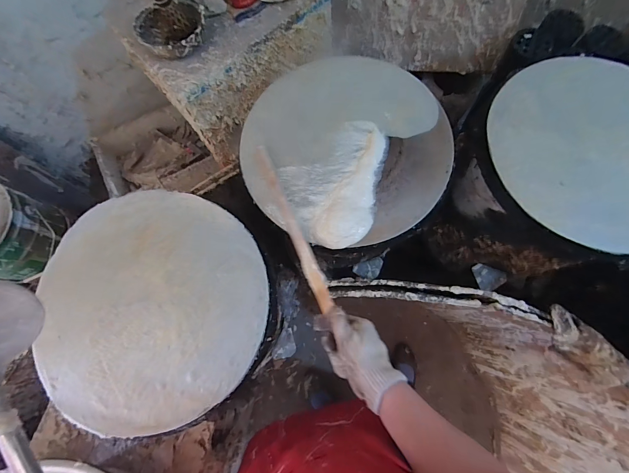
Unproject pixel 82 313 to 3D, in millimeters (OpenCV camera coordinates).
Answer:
(-376, 124, 503)

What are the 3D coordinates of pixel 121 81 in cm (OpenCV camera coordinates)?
(-75.1, -60.3, 121.0)

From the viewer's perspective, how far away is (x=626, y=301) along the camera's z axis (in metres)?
0.660

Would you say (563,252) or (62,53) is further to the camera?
(62,53)

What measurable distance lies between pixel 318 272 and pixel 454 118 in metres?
1.009

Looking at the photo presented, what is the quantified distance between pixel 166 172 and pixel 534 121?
3.966 feet

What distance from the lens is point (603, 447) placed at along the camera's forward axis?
0.744m

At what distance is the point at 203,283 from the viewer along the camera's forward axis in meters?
0.518

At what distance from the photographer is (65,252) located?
52.6cm

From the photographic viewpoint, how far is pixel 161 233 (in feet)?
1.757

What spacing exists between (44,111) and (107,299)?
1.057m

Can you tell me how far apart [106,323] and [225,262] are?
207mm

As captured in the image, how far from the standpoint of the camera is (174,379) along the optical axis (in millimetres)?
479

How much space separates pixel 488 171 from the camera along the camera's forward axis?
1.848ft

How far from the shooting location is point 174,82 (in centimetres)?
64.4

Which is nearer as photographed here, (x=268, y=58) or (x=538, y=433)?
(x=268, y=58)

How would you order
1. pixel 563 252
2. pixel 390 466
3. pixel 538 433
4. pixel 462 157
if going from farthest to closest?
pixel 538 433 > pixel 462 157 > pixel 563 252 > pixel 390 466

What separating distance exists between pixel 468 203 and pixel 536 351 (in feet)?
1.354

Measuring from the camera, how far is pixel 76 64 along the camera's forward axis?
1.079 metres

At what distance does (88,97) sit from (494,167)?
1409 millimetres

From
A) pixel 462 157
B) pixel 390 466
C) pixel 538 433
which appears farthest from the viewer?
pixel 538 433

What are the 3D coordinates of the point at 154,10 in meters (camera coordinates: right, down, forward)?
(-0.339, -0.479, 0.658)

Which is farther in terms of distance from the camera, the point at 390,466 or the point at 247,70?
the point at 247,70
